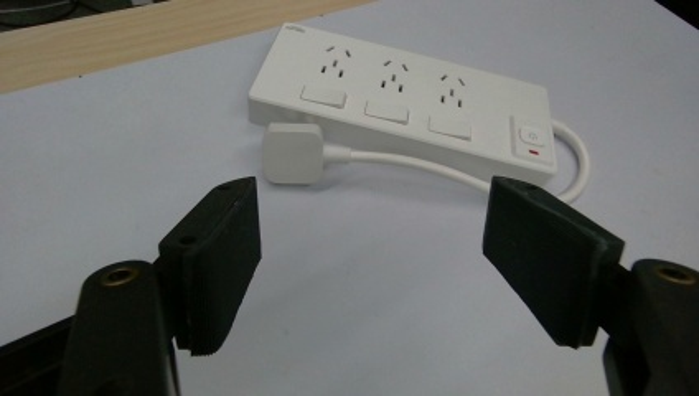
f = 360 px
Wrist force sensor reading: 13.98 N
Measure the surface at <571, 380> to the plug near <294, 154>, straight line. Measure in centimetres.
20.2 centimetres
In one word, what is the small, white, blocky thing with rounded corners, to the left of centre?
Plug
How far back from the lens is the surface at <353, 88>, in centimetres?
25.1 centimetres
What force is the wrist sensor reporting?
13.98 N
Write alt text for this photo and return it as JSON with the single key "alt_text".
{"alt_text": "Two black gripper jaws open in front of a white power strip and its cord on a pale tabletop."}
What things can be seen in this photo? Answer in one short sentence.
A white power strip with its cord and plug lies on a pale surface, with two black gripper jaws in front.
